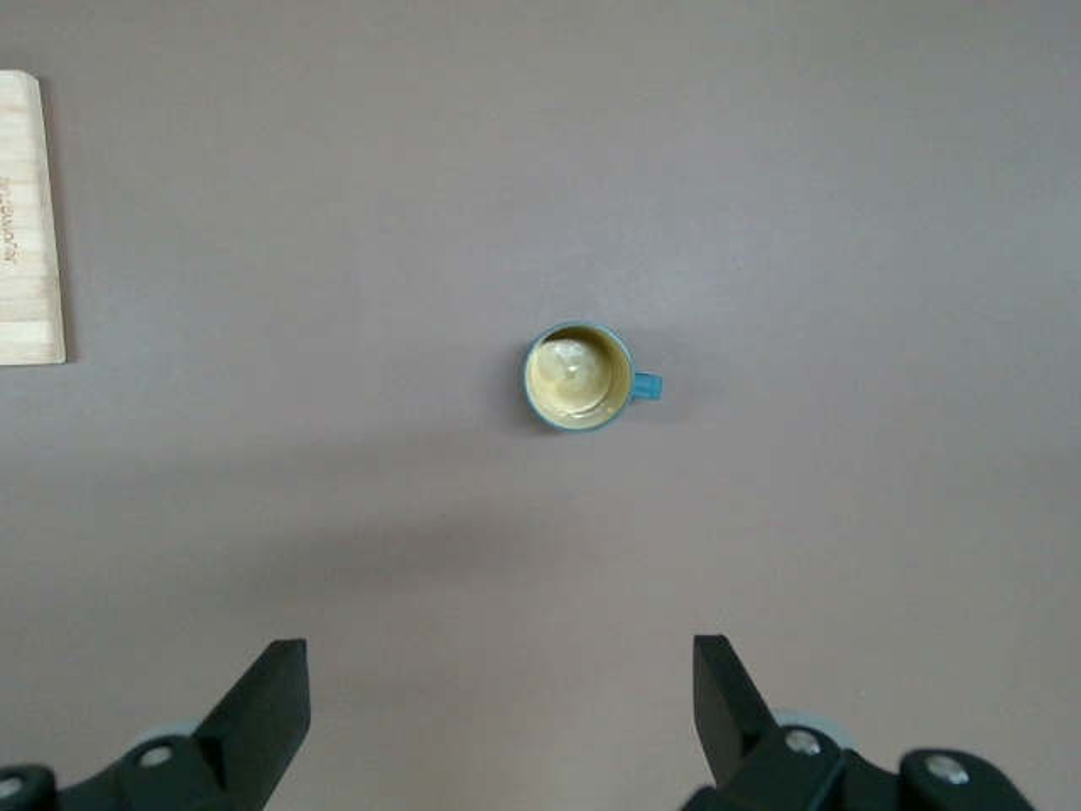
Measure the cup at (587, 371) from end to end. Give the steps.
Real size ≈ 9.2 cm
Opposite edges: (528, 401), (626, 352)
Apparent size = sqrt((626 - 528)^2 + (401 - 352)^2) = 110 px
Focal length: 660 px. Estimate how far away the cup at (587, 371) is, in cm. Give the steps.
Distance = focal length * real size / apparent size = 660 * 9.2 / 110 = 55.2 cm
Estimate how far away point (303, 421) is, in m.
0.572
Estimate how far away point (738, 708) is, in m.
0.116
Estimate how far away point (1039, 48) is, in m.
0.556
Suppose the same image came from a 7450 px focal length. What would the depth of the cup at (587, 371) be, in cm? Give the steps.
Distance = focal length * real size / apparent size = 7450 * 9.2 / 110 = 623.1 cm
